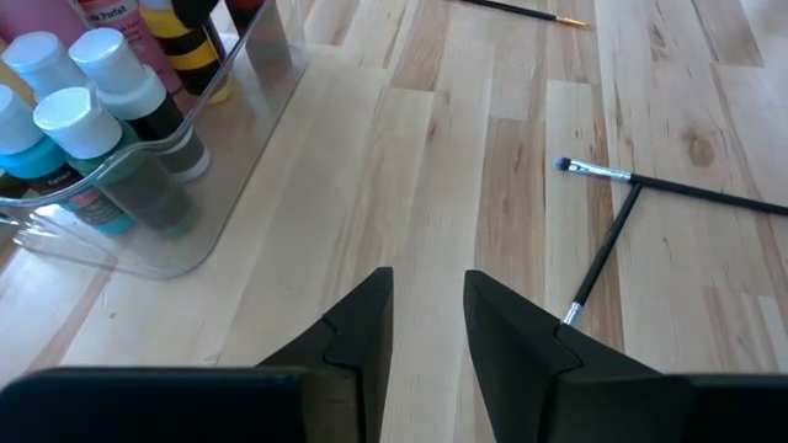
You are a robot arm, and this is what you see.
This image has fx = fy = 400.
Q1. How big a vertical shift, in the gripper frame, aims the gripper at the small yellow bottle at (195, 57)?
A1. up 71 millimeters

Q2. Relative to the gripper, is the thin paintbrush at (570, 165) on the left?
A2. no

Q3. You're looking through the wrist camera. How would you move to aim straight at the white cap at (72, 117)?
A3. left 155 millimeters; up 40 millimeters

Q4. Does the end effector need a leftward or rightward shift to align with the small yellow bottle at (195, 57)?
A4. left

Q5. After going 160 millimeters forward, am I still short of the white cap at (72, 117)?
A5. no

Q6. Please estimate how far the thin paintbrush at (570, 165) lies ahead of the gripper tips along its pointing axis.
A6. 180 millimeters

